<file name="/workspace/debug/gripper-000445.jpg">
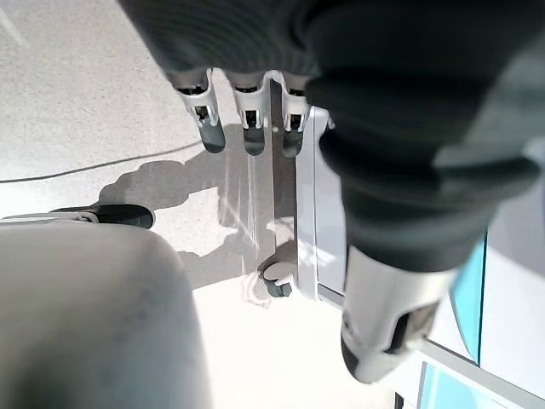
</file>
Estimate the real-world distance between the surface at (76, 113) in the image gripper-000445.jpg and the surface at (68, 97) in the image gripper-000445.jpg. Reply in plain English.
Just about 33 mm.
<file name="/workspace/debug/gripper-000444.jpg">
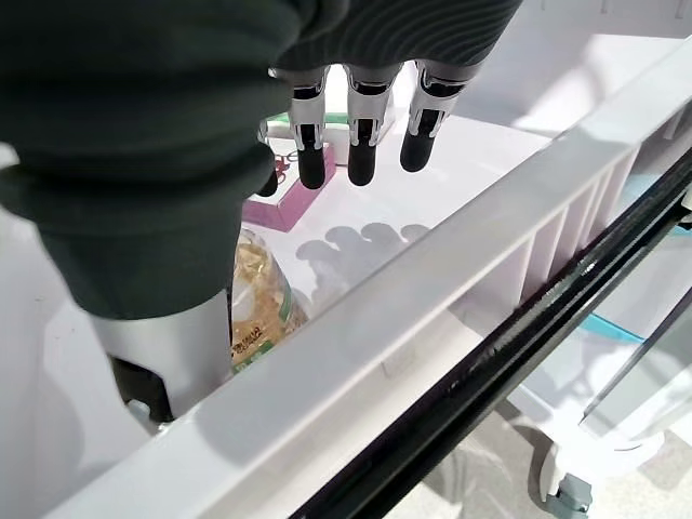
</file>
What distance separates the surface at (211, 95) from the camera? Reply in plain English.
The surface at (211, 95) sits about 45 mm away.
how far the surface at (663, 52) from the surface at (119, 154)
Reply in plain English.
About 236 mm, straight-line.
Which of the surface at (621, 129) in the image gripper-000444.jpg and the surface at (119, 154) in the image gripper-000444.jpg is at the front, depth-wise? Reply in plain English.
The surface at (119, 154) in the image gripper-000444.jpg, I think.
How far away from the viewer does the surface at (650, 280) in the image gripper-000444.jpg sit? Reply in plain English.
That's 230 mm.
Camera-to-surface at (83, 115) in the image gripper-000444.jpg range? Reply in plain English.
It's roughly 38 mm from the lens.
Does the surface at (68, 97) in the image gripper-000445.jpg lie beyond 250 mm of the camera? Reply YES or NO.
YES.
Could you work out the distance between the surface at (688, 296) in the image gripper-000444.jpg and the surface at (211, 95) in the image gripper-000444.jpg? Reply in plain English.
I get 300 mm.
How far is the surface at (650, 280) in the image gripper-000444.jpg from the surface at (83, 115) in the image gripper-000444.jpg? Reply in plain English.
Straight line: 313 mm.
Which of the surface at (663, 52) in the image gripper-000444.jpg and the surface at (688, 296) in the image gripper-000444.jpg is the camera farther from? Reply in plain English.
The surface at (688, 296) in the image gripper-000444.jpg is farther.
